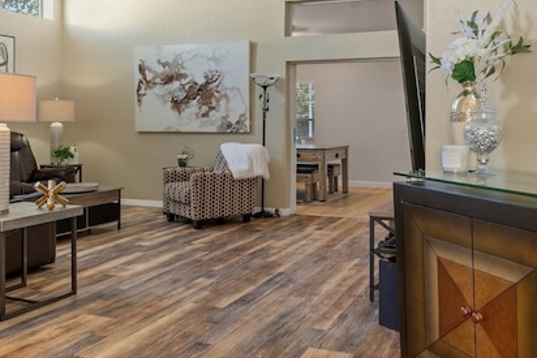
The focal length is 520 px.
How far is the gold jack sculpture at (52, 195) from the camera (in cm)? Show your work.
Opposite edges: (35, 202), (68, 202)
Real size ≈ 20.5 cm
Size in the image = 68 - 35 = 33 px
Distance = focal length × real size / size in the image = 520 × 20.5 / 33 = 323.0 cm
